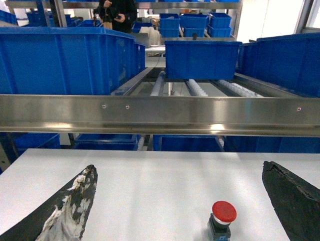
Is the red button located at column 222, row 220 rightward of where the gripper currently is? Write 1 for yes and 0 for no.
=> 1
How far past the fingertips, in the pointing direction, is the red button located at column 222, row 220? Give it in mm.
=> 116mm ahead.
